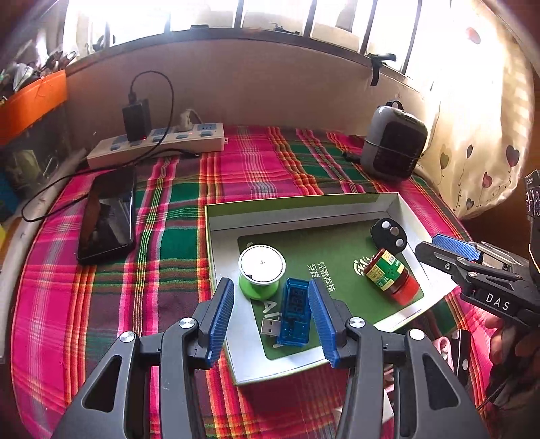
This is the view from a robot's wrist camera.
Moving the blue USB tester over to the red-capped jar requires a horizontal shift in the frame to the right.
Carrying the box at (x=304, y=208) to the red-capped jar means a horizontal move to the right in the frame.
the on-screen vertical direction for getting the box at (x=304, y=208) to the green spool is down
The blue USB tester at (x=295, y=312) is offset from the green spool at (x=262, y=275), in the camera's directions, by 2 cm right, 3 cm down and 0 cm forward.
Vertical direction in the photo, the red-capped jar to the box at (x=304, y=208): up.
